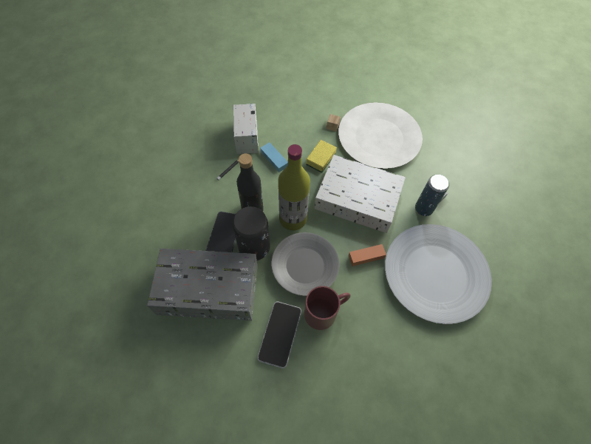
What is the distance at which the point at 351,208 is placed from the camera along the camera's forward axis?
1.090 meters

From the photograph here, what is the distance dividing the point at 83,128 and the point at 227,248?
0.624 metres

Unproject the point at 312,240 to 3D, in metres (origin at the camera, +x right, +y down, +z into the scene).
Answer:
(0.044, 0.050, 1.095)

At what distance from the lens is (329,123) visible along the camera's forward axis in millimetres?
1265

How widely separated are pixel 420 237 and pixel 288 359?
47.2 cm

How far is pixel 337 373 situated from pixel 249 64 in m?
1.034

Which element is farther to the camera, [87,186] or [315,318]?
[87,186]

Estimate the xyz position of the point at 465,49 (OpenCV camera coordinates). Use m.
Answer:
(0.607, -0.612, 1.476)

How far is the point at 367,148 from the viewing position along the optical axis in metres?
1.255

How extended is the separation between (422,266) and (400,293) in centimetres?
10.2

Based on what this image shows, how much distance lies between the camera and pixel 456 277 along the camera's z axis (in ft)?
3.490

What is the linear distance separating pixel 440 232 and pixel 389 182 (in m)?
0.191

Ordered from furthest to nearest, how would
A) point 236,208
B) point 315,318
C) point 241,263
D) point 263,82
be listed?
point 263,82 > point 236,208 > point 241,263 > point 315,318

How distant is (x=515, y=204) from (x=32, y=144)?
1428 millimetres

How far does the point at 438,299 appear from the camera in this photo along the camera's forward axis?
1036 mm

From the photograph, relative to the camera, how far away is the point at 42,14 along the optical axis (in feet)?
5.000

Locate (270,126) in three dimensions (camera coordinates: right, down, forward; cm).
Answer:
(-7.7, -29.9, 129.4)

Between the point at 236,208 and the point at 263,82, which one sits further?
the point at 263,82

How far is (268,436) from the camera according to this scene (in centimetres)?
88.9

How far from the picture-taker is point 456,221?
1146 mm

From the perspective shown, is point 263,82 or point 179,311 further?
point 263,82

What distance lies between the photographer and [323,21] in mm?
1534

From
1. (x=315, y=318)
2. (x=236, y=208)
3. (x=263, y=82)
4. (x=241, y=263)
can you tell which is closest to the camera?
(x=315, y=318)
